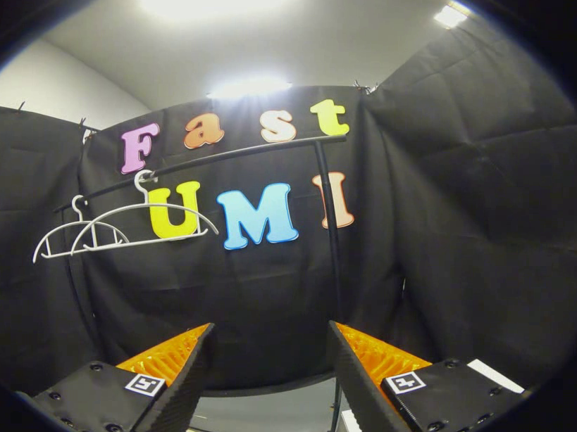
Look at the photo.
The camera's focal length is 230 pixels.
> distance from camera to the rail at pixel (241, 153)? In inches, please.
approx. 15.8 inches
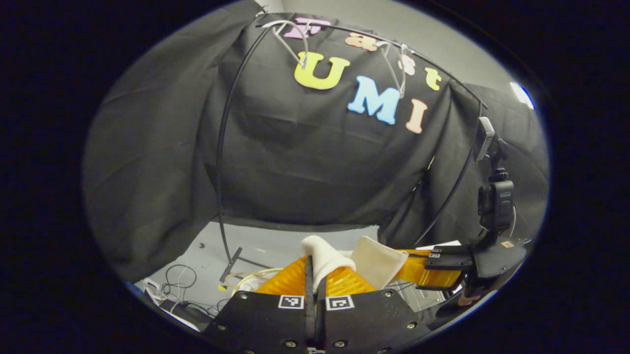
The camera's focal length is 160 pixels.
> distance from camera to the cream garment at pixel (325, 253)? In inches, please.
approx. 5.0 inches
